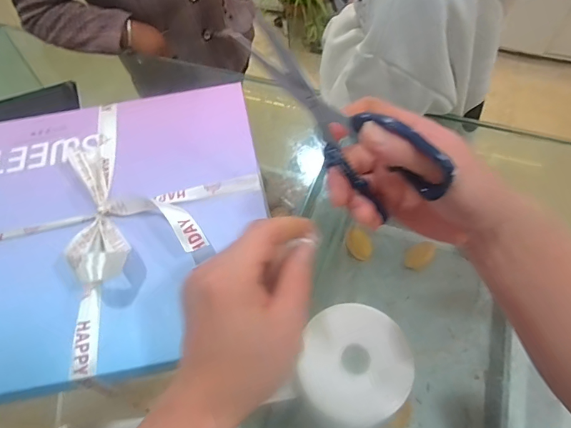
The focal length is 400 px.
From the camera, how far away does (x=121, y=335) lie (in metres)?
0.31

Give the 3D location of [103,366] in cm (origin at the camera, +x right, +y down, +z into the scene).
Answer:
(-13.9, 11.7, 30.1)

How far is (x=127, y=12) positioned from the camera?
915mm

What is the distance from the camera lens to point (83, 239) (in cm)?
34.4

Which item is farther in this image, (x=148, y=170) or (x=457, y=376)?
(x=457, y=376)

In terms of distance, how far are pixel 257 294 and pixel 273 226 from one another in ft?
0.14

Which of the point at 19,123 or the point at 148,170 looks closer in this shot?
the point at 148,170

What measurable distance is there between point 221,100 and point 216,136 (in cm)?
5.7

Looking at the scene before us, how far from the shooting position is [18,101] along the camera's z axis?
80.6 cm

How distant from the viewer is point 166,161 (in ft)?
1.37

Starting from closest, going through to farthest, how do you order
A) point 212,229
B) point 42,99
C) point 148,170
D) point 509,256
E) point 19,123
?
point 509,256
point 212,229
point 148,170
point 19,123
point 42,99

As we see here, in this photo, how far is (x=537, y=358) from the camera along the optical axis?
33.2 centimetres

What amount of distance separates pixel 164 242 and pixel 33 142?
205mm

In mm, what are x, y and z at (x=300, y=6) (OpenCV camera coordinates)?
(78, -1093, 2165)

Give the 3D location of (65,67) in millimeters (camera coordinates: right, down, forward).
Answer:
(-600, -397, 1096)

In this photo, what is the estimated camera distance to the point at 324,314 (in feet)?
1.77

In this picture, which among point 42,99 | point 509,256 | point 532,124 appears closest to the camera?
point 509,256

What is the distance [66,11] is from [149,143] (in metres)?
0.67

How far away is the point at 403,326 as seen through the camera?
0.89m

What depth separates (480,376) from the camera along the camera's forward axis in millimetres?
819

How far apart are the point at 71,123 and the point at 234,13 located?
0.84 m

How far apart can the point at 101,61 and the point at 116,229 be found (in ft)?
3.15

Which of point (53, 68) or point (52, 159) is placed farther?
point (53, 68)
